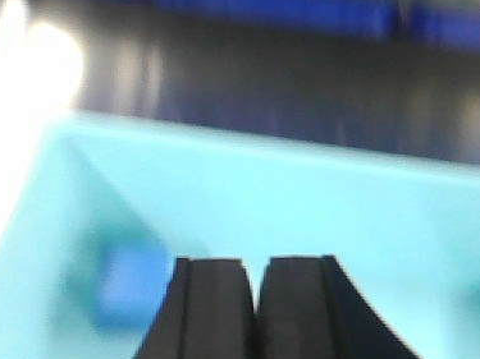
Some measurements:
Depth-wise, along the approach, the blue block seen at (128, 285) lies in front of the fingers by 171 mm.
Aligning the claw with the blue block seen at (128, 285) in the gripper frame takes 62 mm left and 120 mm down.
